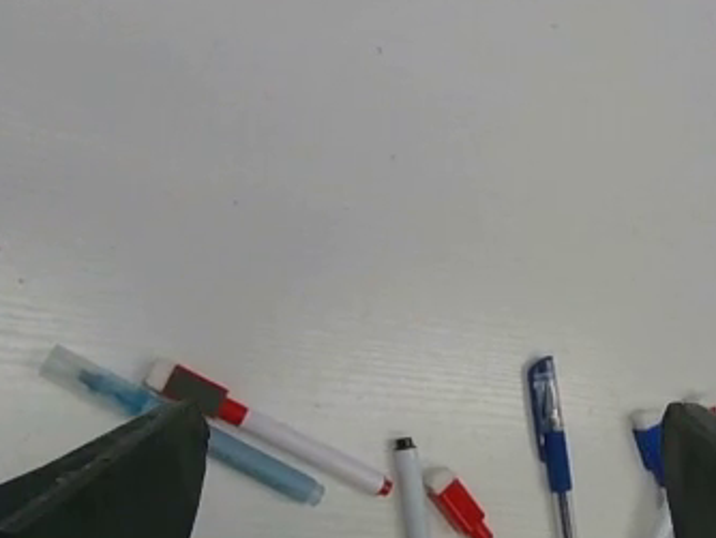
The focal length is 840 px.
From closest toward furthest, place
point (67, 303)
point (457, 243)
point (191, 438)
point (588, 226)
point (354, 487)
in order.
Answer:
1. point (191, 438)
2. point (67, 303)
3. point (354, 487)
4. point (457, 243)
5. point (588, 226)

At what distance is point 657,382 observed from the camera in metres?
0.423

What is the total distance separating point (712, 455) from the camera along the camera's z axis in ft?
0.368

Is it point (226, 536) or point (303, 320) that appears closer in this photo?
point (226, 536)

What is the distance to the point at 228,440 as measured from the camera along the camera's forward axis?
0.337 metres

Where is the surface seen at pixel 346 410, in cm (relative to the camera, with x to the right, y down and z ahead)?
(-0.5, 6.1, 36.3)

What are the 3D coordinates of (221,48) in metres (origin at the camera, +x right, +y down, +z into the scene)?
(-0.057, -0.093, 0.373)

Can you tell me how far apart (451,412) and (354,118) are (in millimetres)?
141

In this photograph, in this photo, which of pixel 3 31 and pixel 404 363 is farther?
pixel 404 363

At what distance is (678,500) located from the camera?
0.132 meters

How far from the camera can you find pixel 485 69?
41.8 cm

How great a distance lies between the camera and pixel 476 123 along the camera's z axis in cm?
41.1

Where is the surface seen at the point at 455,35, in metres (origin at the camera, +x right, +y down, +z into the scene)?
(0.048, -0.114, 0.416)

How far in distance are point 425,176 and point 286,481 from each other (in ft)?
0.502

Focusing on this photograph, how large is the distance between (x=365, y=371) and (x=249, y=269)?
0.218 feet

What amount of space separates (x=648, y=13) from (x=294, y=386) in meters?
0.290

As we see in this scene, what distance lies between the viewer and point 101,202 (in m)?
0.344

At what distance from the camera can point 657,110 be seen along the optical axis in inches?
17.87

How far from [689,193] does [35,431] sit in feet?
1.131

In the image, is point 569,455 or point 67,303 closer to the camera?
point 67,303

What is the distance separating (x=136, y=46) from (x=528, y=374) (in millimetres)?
225

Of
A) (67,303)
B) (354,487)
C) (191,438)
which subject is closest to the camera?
(191,438)

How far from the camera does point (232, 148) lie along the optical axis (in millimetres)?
366
